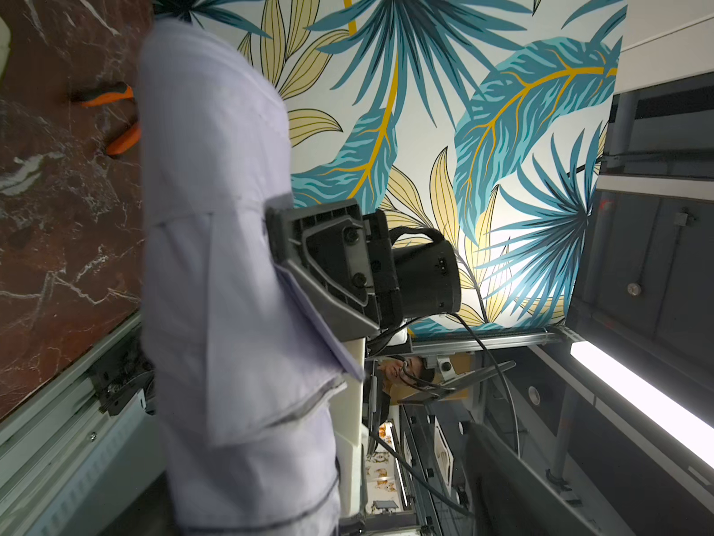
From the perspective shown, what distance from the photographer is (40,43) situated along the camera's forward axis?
0.998 ft

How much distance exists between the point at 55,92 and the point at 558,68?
2.832ft

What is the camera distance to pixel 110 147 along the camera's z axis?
1.283ft

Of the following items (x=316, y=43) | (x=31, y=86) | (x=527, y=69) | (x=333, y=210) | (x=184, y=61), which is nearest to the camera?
(x=184, y=61)

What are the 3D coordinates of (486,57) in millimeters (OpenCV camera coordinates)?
(268, -413, 640)

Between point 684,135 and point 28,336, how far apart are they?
3.000 m

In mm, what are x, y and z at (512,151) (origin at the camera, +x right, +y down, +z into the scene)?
(353, -250, 702)

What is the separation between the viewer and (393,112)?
65.5 cm

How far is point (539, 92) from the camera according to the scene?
668mm

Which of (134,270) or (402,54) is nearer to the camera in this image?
(134,270)

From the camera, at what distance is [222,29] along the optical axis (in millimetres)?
586

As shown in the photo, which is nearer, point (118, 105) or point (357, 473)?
point (357, 473)

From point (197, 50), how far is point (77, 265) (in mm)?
403

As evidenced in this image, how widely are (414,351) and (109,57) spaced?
2.700ft

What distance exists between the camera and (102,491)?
34.1 cm

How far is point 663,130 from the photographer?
6.672ft

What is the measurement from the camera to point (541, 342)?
0.869m
